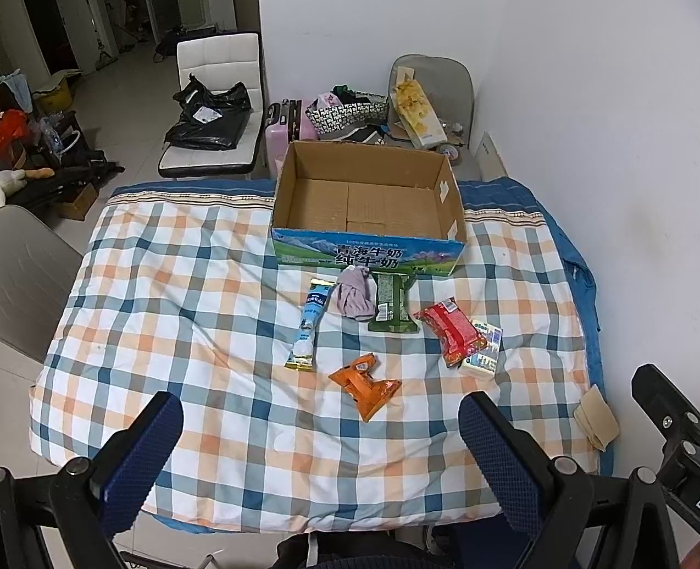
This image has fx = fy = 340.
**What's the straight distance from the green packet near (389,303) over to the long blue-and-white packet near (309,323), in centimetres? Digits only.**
13.8

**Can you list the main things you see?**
Open cardboard box, colourful packets, greyish-purple cloth, chairs, black bag

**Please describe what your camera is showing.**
Two dark gripper arms reach over a surface covered in checked fabric, where several colourful packets and a crumpled cloth lie in front of an open cardboard box, with chairs and clutter behind.

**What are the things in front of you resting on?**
A checked cloth

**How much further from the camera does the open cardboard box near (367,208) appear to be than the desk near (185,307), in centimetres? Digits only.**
16.1

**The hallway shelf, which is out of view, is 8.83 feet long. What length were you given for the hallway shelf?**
8.83 feet

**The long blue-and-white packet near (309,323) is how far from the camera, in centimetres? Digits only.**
55.0

